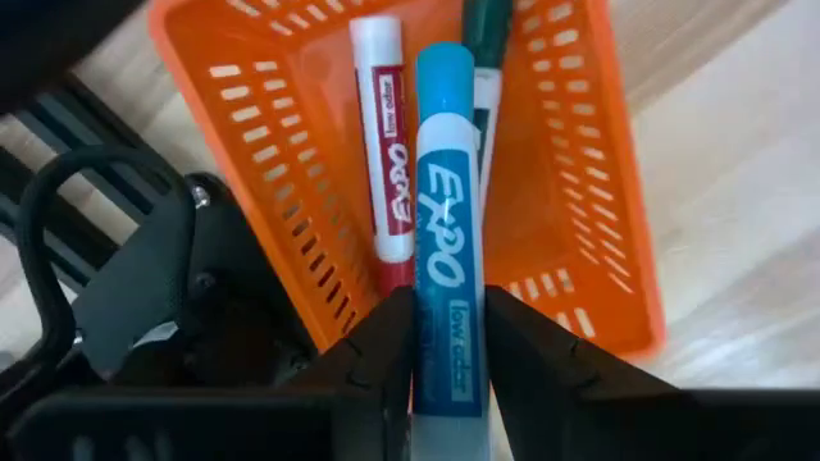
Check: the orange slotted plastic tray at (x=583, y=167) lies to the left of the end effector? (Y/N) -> N
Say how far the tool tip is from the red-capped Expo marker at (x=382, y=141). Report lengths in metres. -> 0.073 m
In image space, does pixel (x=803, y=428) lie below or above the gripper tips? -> below
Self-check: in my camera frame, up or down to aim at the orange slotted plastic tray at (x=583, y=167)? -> up
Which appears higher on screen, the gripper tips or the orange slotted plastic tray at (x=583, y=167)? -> the orange slotted plastic tray at (x=583, y=167)
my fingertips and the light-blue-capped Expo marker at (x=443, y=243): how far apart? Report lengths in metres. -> 0.024 m
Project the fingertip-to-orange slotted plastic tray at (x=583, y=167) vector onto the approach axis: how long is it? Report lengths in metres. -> 0.046 m
